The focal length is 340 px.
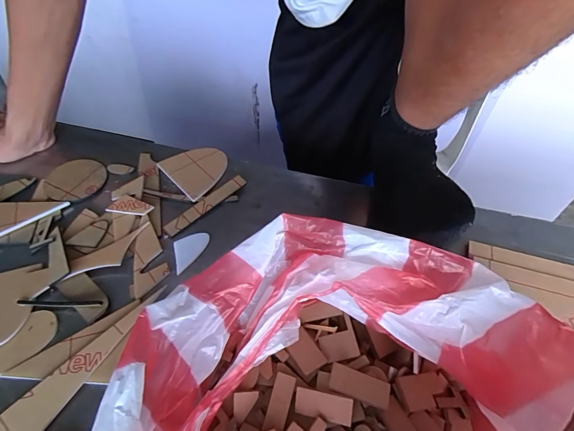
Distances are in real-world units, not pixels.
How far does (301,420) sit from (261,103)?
114.8 centimetres

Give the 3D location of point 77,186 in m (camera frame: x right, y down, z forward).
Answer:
(-0.253, -0.035, 0.385)

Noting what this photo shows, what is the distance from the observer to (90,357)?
26.6 cm

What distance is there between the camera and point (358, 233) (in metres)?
0.241

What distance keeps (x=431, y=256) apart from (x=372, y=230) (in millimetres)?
40

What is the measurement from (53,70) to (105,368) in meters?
0.323

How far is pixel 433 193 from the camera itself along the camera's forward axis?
1.251ft

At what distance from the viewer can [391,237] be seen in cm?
23.6

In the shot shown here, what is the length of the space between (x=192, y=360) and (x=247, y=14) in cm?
120.9

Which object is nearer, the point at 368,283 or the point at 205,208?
the point at 368,283

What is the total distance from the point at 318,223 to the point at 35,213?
0.321 metres

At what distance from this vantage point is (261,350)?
228 millimetres

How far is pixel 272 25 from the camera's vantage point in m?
1.192

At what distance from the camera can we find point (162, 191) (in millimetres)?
384

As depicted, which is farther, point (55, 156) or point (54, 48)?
point (55, 156)

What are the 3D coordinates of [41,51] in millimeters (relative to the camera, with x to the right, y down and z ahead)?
(-251, -168, 323)

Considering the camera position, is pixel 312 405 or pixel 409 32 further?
pixel 409 32

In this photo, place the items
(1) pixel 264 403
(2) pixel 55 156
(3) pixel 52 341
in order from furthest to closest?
(2) pixel 55 156 → (3) pixel 52 341 → (1) pixel 264 403

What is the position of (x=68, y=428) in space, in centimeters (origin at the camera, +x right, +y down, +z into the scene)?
(-16.9, 16.4, 24.5)

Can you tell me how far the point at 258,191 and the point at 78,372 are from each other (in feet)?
0.821

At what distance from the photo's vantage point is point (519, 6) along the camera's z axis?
17.6 cm

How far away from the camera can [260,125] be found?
1.277m

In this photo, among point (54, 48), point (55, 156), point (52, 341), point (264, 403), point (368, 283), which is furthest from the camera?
point (55, 156)
